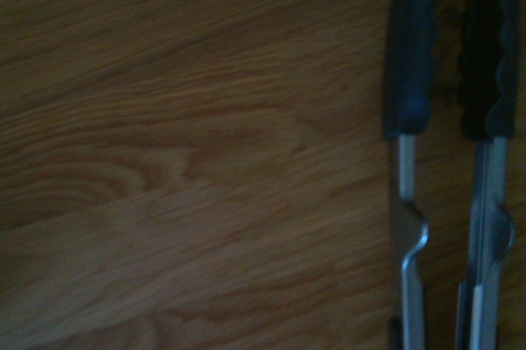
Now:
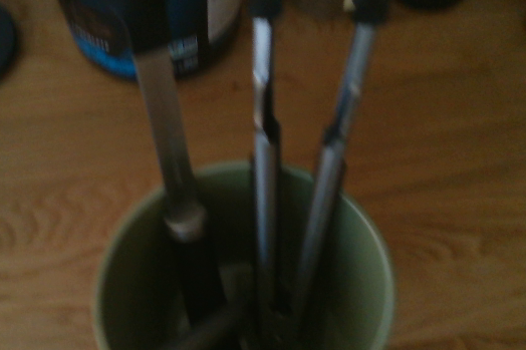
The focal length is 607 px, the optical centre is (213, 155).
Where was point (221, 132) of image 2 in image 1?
out of view
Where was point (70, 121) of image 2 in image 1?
out of view
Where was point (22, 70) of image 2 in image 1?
out of view
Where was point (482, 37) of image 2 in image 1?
out of view
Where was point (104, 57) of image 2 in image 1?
out of view
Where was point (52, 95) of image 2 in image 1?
out of view
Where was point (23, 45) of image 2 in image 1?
out of view
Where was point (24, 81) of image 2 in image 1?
out of view
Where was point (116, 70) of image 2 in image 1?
out of view
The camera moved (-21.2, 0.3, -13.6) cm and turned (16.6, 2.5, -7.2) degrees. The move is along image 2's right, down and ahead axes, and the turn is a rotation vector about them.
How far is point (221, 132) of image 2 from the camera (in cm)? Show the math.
In image 1: out of view, so can't triangulate
Estimated depth ≈ 43.9 cm
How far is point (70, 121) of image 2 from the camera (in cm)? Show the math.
In image 1: out of view, so can't triangulate
Estimated depth ≈ 44.0 cm
